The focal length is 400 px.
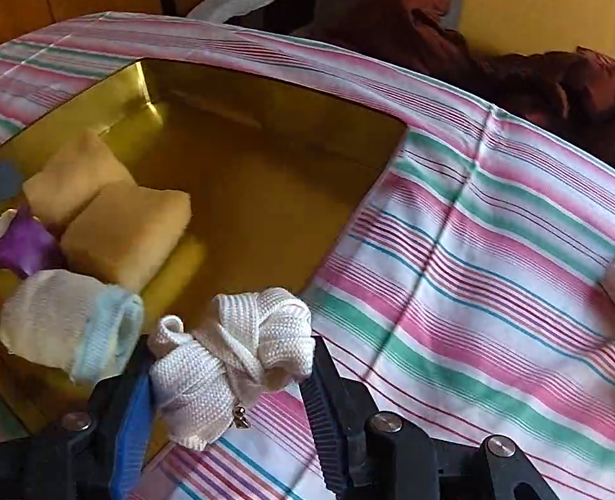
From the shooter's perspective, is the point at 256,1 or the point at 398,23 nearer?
the point at 398,23

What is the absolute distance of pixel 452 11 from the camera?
73.6 cm

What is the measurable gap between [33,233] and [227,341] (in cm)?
18.2

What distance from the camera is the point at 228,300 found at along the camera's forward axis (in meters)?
0.109

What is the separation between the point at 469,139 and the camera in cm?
33.8

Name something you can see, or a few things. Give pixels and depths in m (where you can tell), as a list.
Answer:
- blue cuff (103,330): 0.163 m
- gold tin (278,126): 0.318 m
- dark red garment (574,94)

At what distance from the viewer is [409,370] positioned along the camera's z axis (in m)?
0.205

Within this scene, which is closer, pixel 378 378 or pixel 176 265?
pixel 378 378

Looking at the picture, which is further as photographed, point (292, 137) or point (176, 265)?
point (292, 137)

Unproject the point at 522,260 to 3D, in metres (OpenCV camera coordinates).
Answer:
(0.155, 0.008, 0.253)

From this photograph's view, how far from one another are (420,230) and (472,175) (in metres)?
0.088

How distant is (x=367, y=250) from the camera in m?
0.252

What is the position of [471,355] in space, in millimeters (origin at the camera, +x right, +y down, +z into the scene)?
(97, 60, 210)

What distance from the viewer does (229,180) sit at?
290 mm

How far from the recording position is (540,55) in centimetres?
65.2

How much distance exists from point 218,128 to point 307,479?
11.11 inches

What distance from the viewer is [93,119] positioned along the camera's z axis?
0.317 m

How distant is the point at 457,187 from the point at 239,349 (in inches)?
9.72
